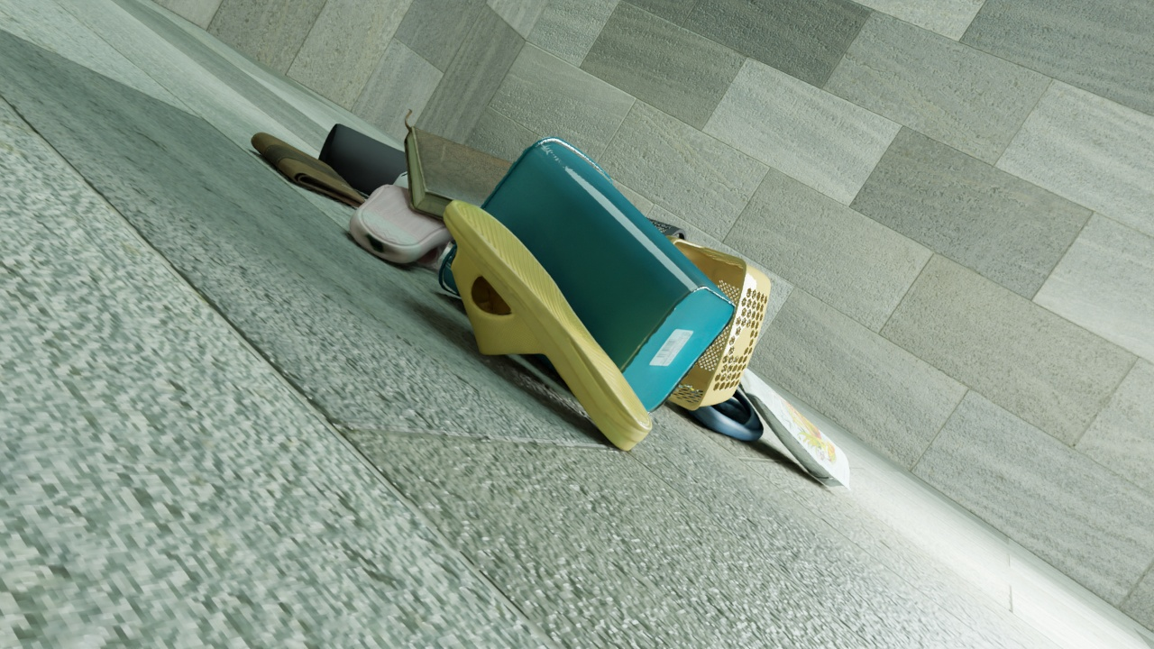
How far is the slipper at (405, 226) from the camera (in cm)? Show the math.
Edges: (376, 189), (442, 248)
Real size across the view ≈ 9.8 cm
Size in the image = √((442 − 376)² + (248 − 189)²) = 89 px
Focal length ≈ 830 px
Distance = focal length × real size / size in the image = 830 × 9.8 / 89 = 91.4 cm
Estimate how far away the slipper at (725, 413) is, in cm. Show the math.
Edges: (698, 423), (749, 402)
Real size across the view ≈ 7.5 cm
Size in the image = √((749 − 698)² + (423 − 402)²) = 55 px
Distance = focal length × real size / size in the image = 830 × 7.5 / 55 = 113.2 cm
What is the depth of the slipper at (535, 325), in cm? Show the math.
Edges: (450, 202), (630, 450)
Real size across the view ≈ 26.0 cm
Size in the image = √((630 − 450)² + (450 − 202)²) = 306 px
Distance = focal length × real size / size in the image = 830 × 26.0 / 306 = 70.5 cm
